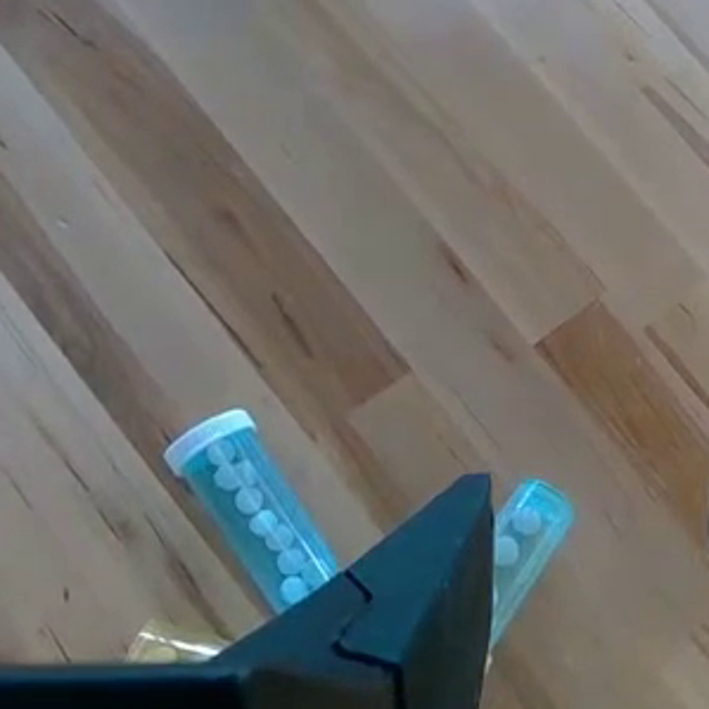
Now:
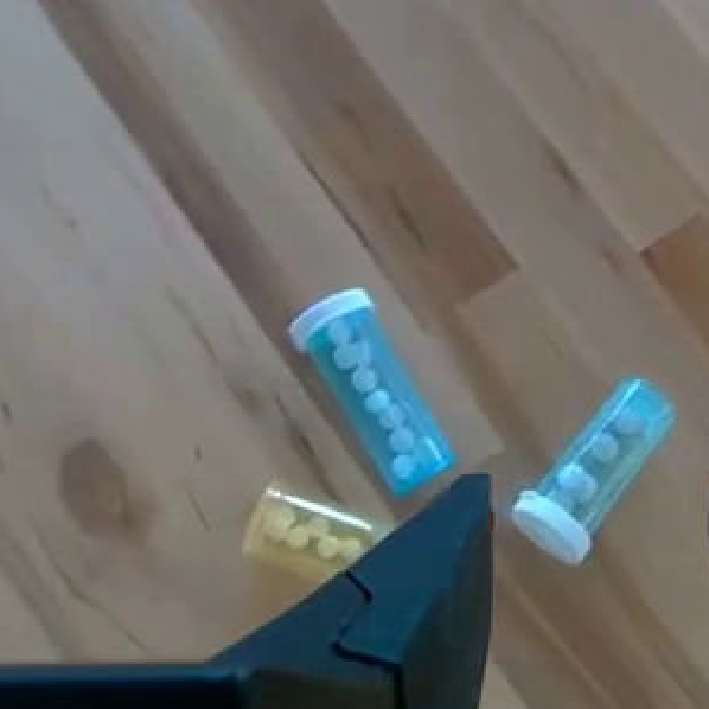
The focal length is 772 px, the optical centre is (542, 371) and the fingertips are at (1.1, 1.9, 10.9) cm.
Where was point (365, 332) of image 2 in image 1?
[247, 452]
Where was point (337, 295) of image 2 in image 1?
[217, 416]
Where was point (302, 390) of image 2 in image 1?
[182, 516]
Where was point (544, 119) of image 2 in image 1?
[434, 215]
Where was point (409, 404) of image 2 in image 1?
[296, 523]
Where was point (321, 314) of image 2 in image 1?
[200, 436]
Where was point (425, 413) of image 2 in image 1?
[314, 531]
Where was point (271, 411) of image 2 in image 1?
[148, 542]
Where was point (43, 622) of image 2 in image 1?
out of view
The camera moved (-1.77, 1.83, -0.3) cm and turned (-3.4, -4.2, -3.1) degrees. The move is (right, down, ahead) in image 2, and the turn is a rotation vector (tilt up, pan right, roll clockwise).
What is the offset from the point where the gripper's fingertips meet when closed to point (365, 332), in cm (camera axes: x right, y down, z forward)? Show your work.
Same point in image 1: (247, 452)
Lens distortion: small
Without the rotation = (247, 452) rotated by (3.4, 4.2, 3.1) degrees = (309, 390)
Shift in y = 390 - 332 = 58 px
Pixels from centre = 390 - 371 = 19 px
Depth = (focal length * move down - pixels from centre * move ahead) / shift = (772 * 1.83 - 19 * (-0.3)) / 58 = (1412.76 - (-5.7)) / 58 = 1418.46 / 58 = 24.5 cm
Right of the camera = (x - centre x) * depth / focal length = (365 - 542) * 24.5 / 772 = -5.6 cm
Down from the camera = (y - centre y) * depth / focal length = (332 - 371) * 24.5 / 772 = -1.2 cm
Offset = (right, down, depth) - fingertips = (-5.6, -1.2, 24.5) - (1.1, 1.9, 10.9) = (-6.7, -3.1, 13.6) cm
Would closing now pinch that exact spot? no
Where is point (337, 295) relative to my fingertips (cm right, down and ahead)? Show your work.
Same point in image 1: (217, 416)
Lens distortion: small
Without the rotation = (217, 416) rotated by (3.4, 4.2, 3.1) degrees = (281, 354)
Shift in y = 354 - 295 = 59 px
Pixels from centre = 354 - 371 = -17 px
Depth = (focal length * move down - pixels from centre * move ahead) / shift = (772 * 1.83 - (-17) * (-0.3)) / 59 = (1412.76 - 5.1) / 59 = 1407.66 / 59 = 23.9 cm
Right of the camera = (x - centre x) * depth / focal length = (337 - 542) * 23.9 / 772 = -6.3 cm
Down from the camera = (y - centre y) * depth / focal length = (295 - 371) * 23.9 / 772 = -2.4 cm
Offset = (right, down, depth) - fingertips = (-6.3, -2.4, 23.9) - (1.1, 1.9, 10.9) = (-7.4, -4.3, 13.0) cm
Would closing now pinch that exact spot? no
